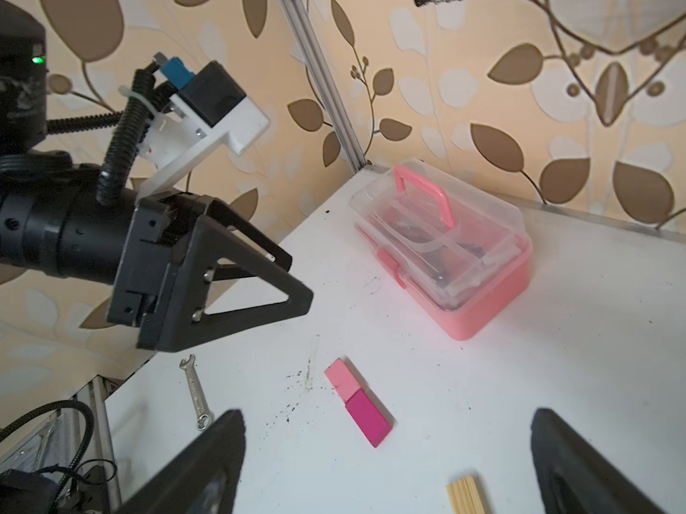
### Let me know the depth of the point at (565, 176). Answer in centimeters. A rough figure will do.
Its depth is about 45 centimeters.

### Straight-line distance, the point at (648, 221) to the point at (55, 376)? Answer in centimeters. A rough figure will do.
Roughly 108 centimeters.

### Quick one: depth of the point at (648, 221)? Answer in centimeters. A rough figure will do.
It's 41 centimeters away.

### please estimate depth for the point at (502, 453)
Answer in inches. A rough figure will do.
13 inches.

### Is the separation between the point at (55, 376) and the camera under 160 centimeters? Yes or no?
yes

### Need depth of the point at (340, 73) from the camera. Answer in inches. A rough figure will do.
About 29 inches.

